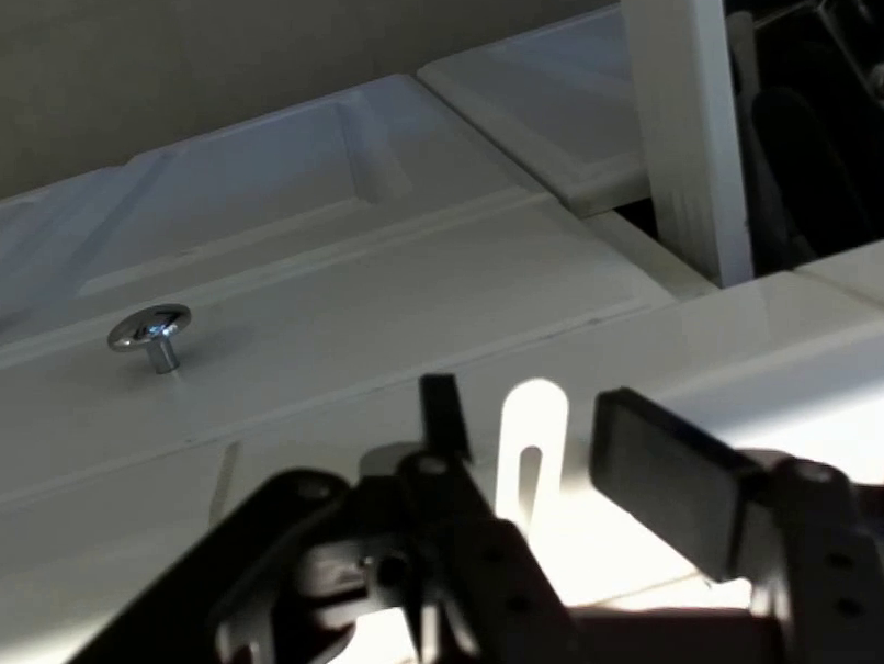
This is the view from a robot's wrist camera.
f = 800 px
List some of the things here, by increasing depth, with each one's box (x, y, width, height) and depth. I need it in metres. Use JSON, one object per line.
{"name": "silver cabinet knob", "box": [107, 304, 84, 70], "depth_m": 0.285}
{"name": "white cabinet door", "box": [418, 5, 231, 211], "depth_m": 0.527}

